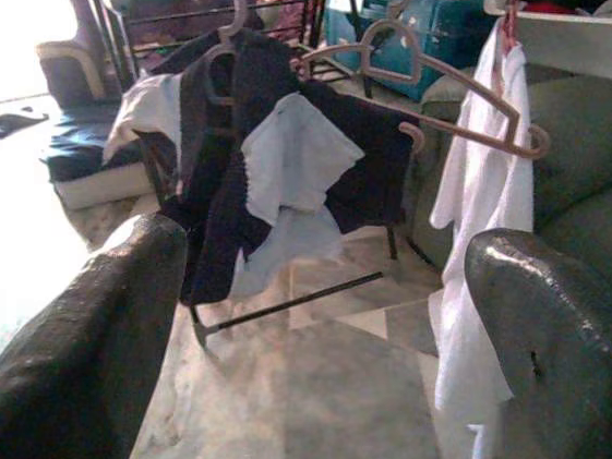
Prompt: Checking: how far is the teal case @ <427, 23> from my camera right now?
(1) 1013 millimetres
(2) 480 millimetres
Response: 1

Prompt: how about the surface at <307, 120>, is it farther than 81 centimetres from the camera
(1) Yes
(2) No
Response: 2

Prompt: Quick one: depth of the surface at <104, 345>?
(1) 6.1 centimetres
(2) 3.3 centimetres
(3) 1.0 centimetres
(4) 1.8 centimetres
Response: 1

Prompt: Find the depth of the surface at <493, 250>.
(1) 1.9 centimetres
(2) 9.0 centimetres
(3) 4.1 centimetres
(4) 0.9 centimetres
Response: 2

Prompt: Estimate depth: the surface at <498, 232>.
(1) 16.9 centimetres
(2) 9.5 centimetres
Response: 2

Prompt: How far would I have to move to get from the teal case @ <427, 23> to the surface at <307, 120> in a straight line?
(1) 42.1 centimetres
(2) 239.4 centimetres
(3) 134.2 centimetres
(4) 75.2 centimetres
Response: 4

